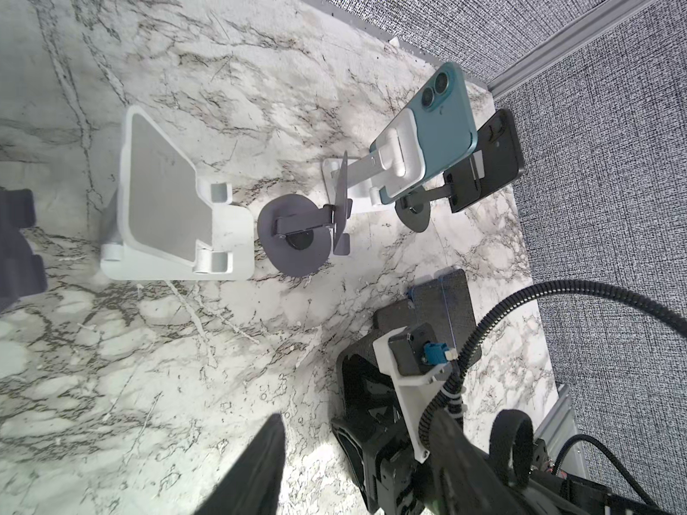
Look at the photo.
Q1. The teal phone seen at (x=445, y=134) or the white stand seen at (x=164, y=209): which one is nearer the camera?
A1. the white stand

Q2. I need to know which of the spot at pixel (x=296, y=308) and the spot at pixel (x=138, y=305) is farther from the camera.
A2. the spot at pixel (x=296, y=308)

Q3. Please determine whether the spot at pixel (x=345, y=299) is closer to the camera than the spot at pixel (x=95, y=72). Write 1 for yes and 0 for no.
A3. 0

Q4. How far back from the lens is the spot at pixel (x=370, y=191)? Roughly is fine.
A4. 344 millimetres

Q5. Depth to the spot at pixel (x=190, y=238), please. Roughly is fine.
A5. 188 millimetres

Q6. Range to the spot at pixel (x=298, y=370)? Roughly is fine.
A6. 292 millimetres

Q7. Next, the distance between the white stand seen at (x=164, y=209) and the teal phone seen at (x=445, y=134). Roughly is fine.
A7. 213 millimetres

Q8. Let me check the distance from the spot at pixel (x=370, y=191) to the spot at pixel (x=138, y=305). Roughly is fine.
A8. 248 millimetres

